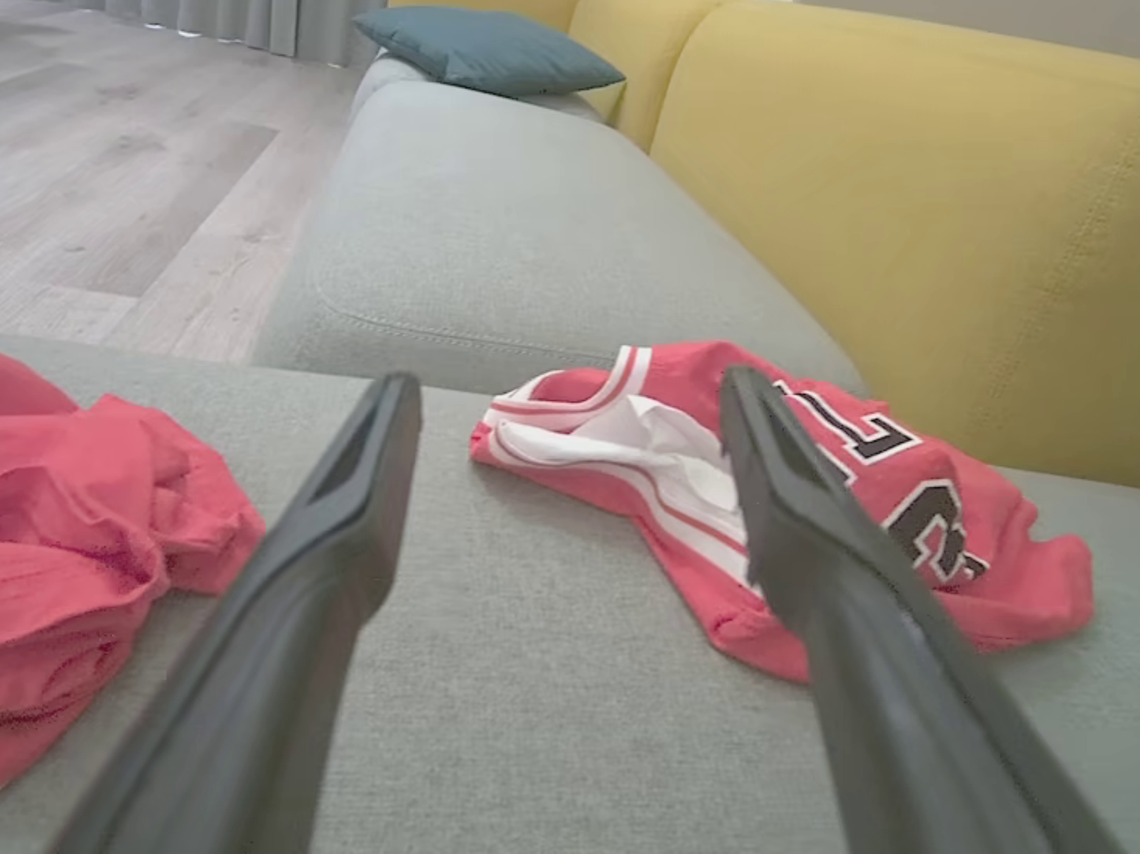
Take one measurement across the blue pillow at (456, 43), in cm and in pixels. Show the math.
Real size: about 64.3 cm
Edge pixels: (356, 24), (624, 77)
Apparent size = sqrt((624 - 356)^2 + (77 - 24)^2) = 273 px
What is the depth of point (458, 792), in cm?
22.5
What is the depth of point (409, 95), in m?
1.348
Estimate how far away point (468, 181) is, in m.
0.885
